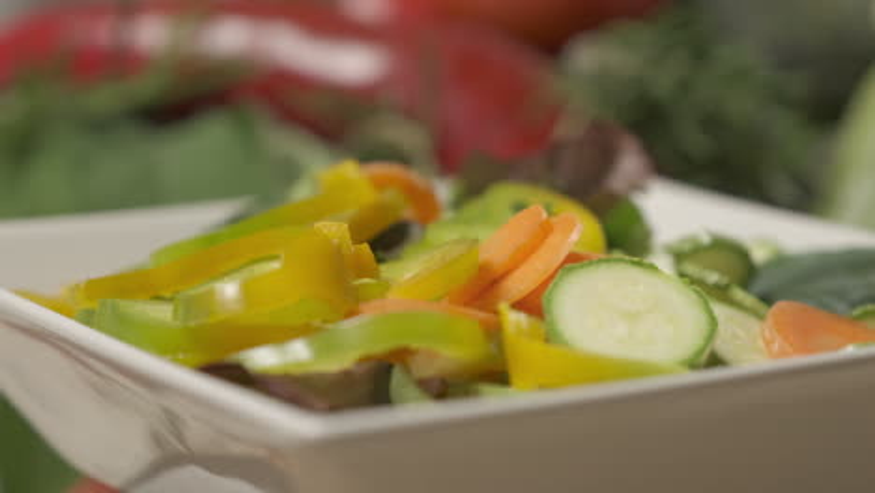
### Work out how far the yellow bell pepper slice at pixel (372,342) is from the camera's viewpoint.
386 millimeters

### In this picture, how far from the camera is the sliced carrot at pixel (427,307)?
411 millimeters

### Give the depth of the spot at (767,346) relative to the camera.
440 millimeters

